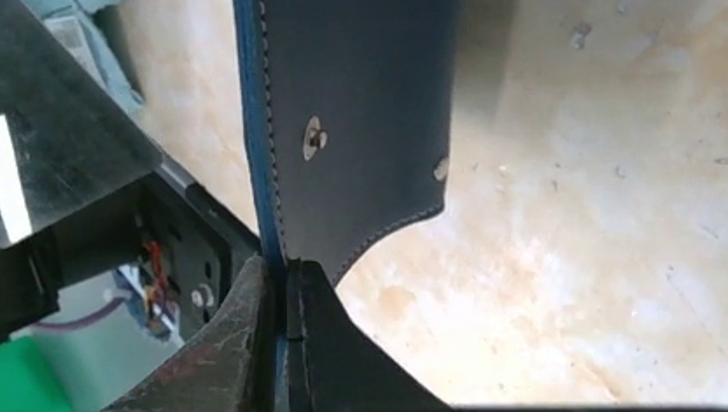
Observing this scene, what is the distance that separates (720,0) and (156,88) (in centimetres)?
30.3

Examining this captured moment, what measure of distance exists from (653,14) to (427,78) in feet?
0.194

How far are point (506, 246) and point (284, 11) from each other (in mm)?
150

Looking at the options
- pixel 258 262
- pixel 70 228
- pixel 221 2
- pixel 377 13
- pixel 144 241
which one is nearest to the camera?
pixel 258 262

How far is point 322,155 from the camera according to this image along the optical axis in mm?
157

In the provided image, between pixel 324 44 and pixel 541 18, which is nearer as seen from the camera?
pixel 324 44

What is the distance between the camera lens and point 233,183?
38.1cm

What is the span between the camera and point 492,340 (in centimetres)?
28.0

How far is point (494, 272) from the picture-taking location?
267 mm

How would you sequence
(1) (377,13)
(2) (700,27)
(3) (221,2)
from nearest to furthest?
(1) (377,13) < (2) (700,27) < (3) (221,2)

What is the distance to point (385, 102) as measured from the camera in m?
0.178

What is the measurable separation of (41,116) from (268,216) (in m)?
0.060

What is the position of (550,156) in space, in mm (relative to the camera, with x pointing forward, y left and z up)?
(233, -56, 15)

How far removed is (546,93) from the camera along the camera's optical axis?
0.225 metres

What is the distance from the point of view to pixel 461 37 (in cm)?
24.1

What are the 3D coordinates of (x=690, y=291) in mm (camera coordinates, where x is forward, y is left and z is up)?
(214, -89, -23)

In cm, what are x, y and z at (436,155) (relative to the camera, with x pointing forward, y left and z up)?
(21.7, -2.0, 1.5)

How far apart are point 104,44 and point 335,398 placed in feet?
1.252

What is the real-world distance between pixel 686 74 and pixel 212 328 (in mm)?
144

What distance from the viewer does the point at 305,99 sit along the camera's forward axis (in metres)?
0.145

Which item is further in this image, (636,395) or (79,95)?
(636,395)

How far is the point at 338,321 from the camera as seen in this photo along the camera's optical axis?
0.352ft

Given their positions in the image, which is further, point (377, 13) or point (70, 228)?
point (70, 228)
